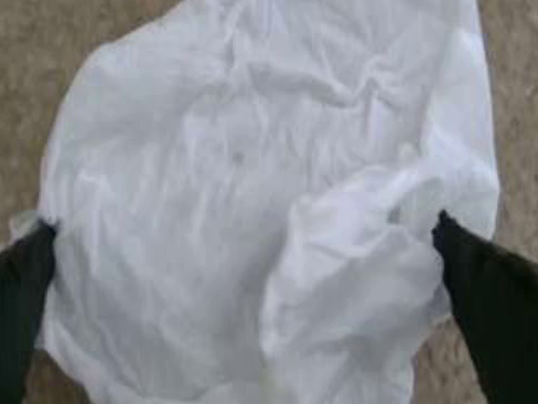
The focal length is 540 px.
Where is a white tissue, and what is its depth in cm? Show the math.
Position in the image: (256, 158)
Edge pixels: (58, 117), (440, 277)
Span in the image = sqrt((440 - 58)^2 + (277 - 117)^2) = 414 px
Actual span ≈ 9.5 cm
Distance from the camera = focal length * actual span / span in the image = 540 * 9.5 / 414 = 12.4 cm
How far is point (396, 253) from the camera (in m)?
0.128
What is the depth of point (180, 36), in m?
0.136
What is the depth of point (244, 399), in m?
0.127
